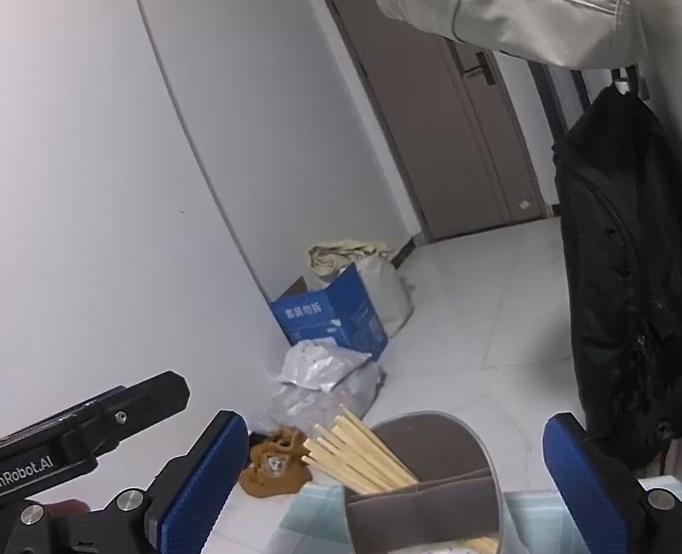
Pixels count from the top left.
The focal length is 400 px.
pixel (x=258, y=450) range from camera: 1.2 metres
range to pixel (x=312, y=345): 1.4 metres
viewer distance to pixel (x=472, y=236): 2.4 metres
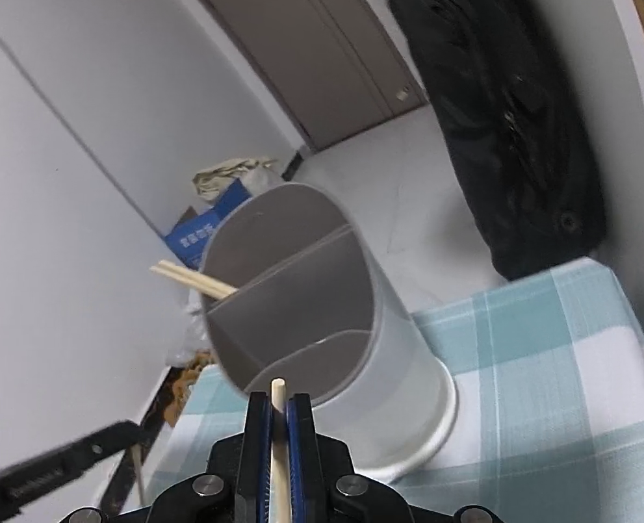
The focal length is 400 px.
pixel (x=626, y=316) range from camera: 0.2 metres
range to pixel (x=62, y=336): 1.0 metres
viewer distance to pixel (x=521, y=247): 0.4 metres
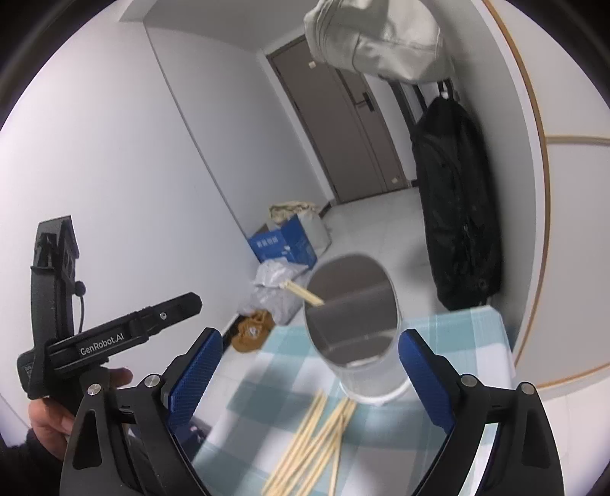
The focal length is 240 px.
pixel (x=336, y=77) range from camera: 1.8 metres
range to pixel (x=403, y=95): 0.7 metres
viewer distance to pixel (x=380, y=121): 1.9 metres
